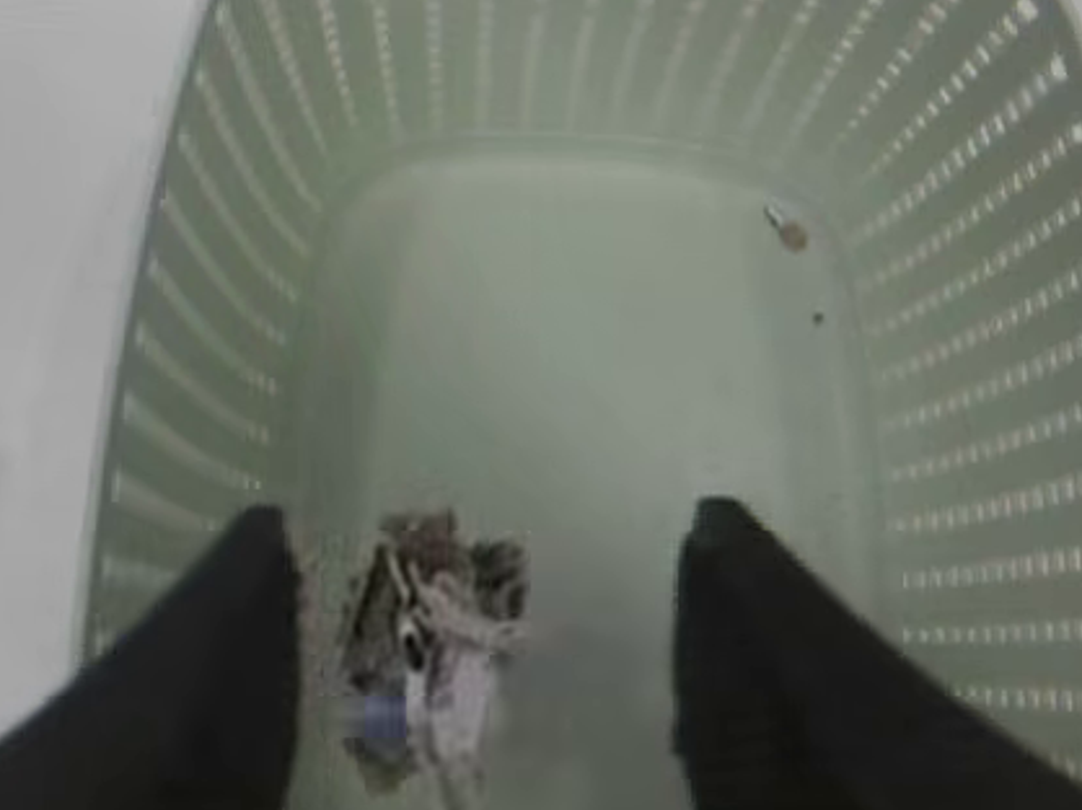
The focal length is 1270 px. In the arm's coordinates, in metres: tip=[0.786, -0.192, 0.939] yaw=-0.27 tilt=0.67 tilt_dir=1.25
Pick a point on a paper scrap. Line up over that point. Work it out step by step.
Paper scrap: pixel (428, 661)
Spot straight below the gripper: (445, 570)
Offset right in the picture ≈ -0.003 m
Offset up in the picture ≈ -0.019 m
Picture right, in the arm's axes = (cos(yaw), sin(yaw)) = (cos(-0.27), sin(-0.27)) = (0.964, -0.267)
Picture up, in the arm's axes = (-sin(yaw), cos(yaw)) = (0.267, 0.964)
Move = offset right × picture right + offset up × picture up = -0.003 × (0.964, -0.267) + (-0.019) × (0.267, 0.964) = (-0.008, -0.018) m
Goal = tip + move = (0.786, -0.192) + (-0.008, -0.018) = (0.778, -0.210) m
Distance to move = √((-0.008)² + (-0.018)²) = 0.01970 m
Lined up before the move (within 0.02 m)? 0.01970 < 0.02, so yes
